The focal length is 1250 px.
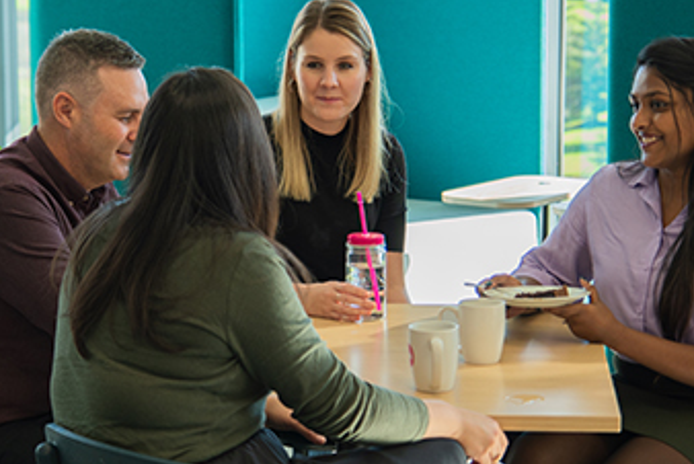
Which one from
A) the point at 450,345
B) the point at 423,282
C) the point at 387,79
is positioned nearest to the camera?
the point at 450,345

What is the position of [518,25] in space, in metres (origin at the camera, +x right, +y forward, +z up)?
(0.58, 4.32, 0.71)

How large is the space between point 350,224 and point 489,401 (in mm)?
863

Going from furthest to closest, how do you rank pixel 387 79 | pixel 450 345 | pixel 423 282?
1. pixel 387 79
2. pixel 423 282
3. pixel 450 345

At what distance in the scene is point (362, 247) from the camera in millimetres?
2183

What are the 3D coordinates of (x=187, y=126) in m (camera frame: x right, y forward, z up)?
(-0.19, 1.51, 0.13)

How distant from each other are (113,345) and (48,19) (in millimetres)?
2264

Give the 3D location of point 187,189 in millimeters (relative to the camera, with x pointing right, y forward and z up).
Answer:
(-192, 1505, 51)

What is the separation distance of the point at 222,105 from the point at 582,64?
3.29 m

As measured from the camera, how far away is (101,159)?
2.12 meters

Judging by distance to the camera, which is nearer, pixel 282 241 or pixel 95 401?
pixel 95 401

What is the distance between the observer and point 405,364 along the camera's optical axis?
189 cm

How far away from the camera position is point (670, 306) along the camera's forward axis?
2110mm

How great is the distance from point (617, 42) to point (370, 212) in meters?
0.65

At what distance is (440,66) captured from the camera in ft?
14.6

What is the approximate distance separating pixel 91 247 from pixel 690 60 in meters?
1.09

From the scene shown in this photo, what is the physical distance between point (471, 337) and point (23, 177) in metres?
0.75

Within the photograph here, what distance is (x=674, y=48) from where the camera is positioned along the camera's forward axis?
2.13 m

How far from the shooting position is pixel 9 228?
1919mm

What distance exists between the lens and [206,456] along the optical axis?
152 centimetres

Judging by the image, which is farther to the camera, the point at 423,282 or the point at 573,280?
the point at 423,282

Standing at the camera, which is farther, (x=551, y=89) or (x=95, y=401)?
(x=551, y=89)

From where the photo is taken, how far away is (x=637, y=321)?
2183 mm
